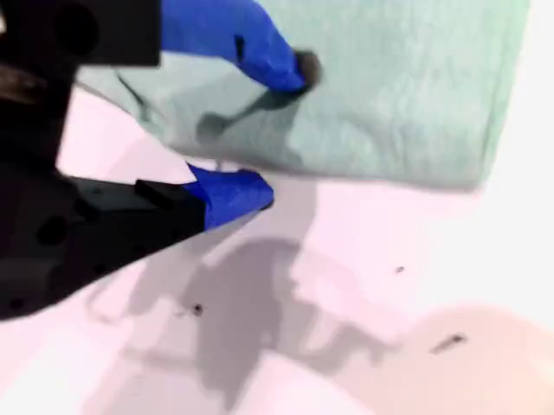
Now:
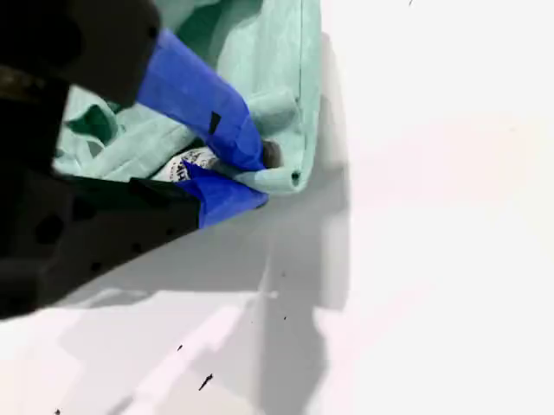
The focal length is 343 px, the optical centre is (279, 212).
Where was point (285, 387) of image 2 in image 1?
out of view
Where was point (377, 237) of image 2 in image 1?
out of view
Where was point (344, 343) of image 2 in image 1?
out of view
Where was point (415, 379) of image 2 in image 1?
out of view
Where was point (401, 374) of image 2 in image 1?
out of view
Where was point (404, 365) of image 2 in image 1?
out of view
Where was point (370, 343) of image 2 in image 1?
out of view
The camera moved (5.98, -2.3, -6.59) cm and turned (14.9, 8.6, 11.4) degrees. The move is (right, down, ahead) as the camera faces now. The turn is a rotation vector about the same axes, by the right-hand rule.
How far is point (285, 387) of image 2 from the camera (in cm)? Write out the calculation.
Match in image 1: out of view, so can't triangulate
Estimated depth ~ 11.9 cm
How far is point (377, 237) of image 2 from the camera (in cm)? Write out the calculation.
Match in image 1: out of view, so can't triangulate
Estimated depth ~ 11.7 cm
